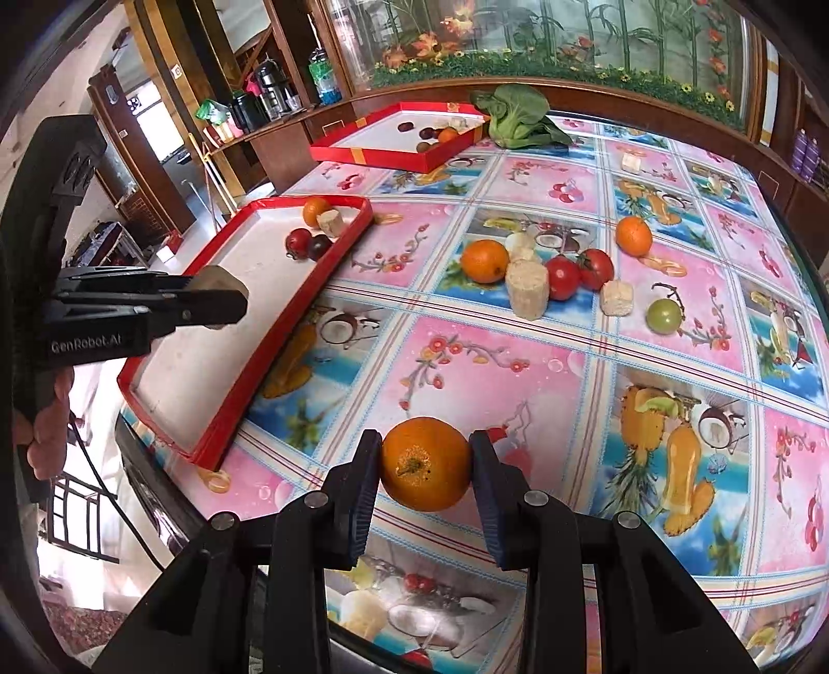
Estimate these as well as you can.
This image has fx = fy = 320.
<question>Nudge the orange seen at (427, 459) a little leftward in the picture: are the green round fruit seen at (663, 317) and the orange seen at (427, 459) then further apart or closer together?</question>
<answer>Further apart</answer>
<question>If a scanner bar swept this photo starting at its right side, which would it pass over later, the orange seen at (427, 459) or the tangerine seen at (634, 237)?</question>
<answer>The orange</answer>
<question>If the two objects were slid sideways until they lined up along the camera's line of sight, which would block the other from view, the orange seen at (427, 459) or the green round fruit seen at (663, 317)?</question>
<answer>The orange</answer>
